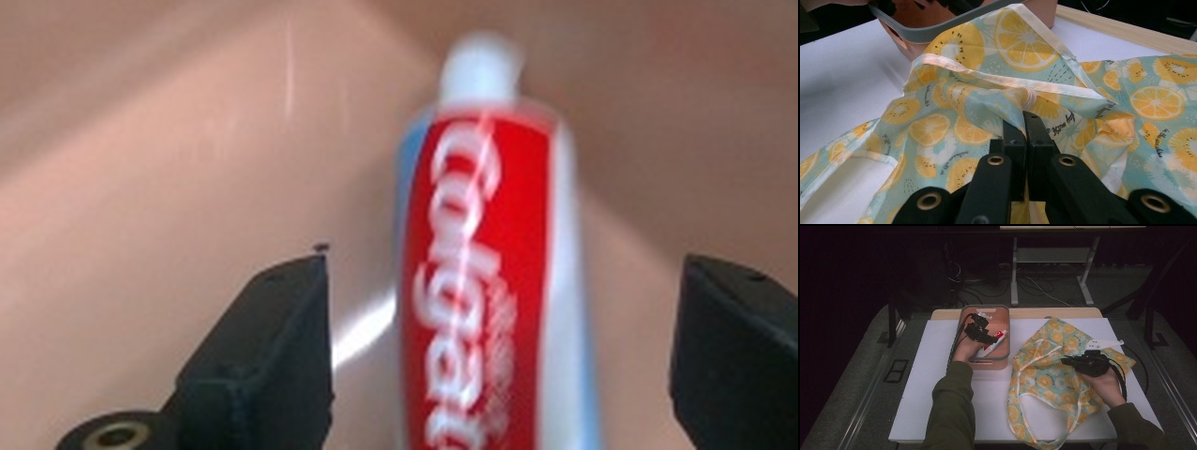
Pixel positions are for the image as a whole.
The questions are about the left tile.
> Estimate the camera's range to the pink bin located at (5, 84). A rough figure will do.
0.18 m.
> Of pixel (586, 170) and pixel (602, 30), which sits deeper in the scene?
Pixel (586, 170).
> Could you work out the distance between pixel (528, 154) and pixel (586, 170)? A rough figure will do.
0.04 m.
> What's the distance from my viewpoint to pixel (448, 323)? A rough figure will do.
0.12 m.
